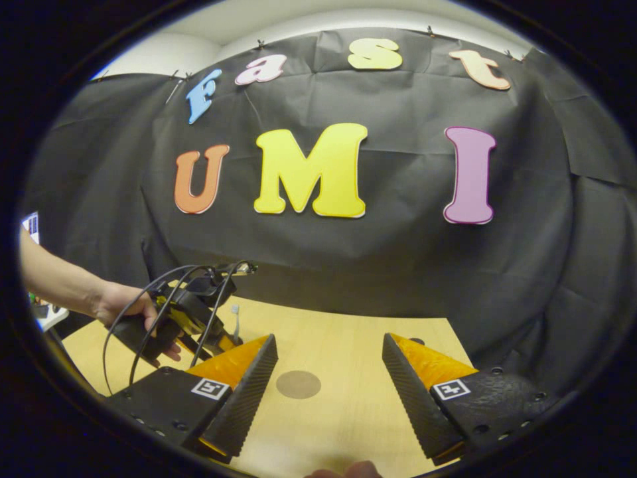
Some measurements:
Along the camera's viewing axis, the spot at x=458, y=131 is 16.6 in out.
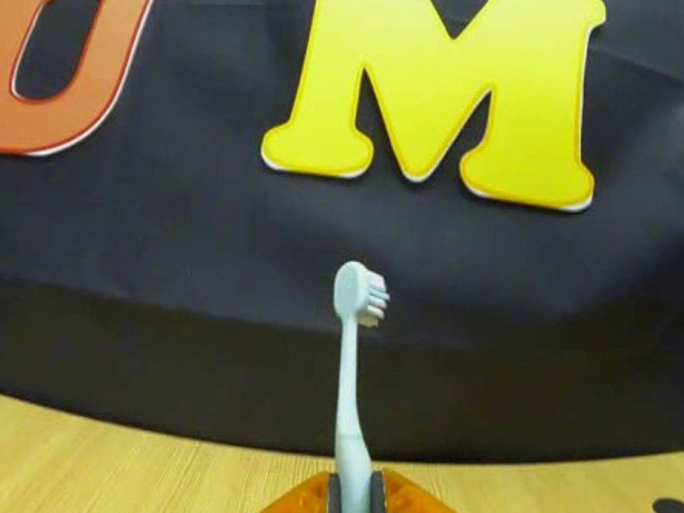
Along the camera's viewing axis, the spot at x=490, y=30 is 19.9 in out.
